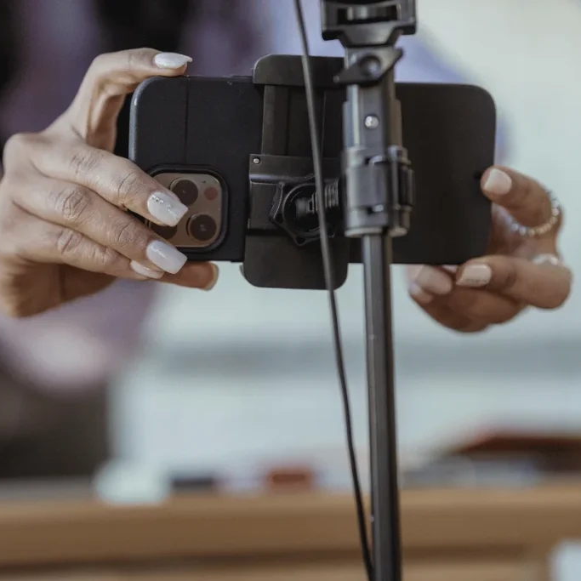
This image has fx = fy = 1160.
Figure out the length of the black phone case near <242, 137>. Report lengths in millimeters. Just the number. 149
